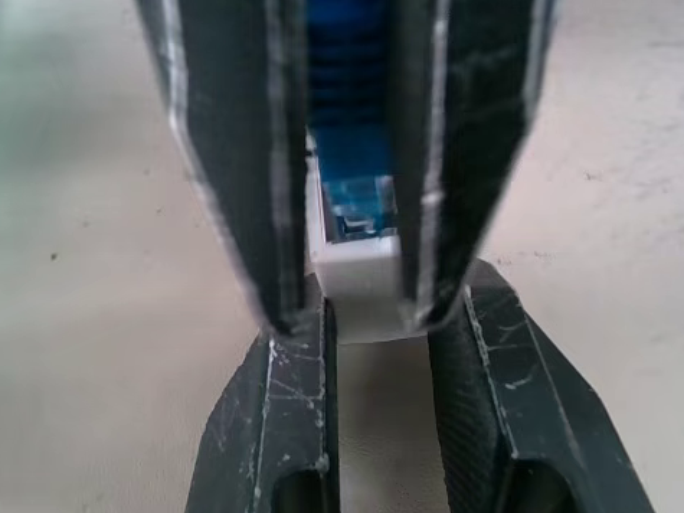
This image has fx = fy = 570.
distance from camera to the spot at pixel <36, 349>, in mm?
104mm.
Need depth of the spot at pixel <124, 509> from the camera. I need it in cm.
9.0cm.
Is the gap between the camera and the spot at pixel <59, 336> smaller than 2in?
No.
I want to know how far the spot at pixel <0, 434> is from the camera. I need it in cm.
9.7cm.
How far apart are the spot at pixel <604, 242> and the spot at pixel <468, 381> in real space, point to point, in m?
0.051m.
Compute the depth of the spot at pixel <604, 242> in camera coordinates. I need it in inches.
4.0in.
